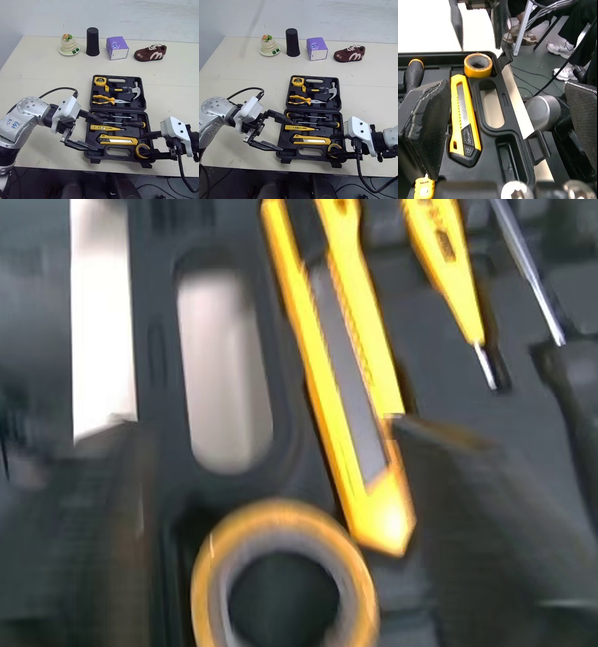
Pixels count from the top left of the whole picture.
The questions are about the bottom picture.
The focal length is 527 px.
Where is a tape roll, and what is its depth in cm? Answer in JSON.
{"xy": [282, 597], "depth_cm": 14.6}
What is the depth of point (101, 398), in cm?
19.2
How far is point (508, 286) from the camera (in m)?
0.177
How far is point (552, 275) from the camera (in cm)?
17.7
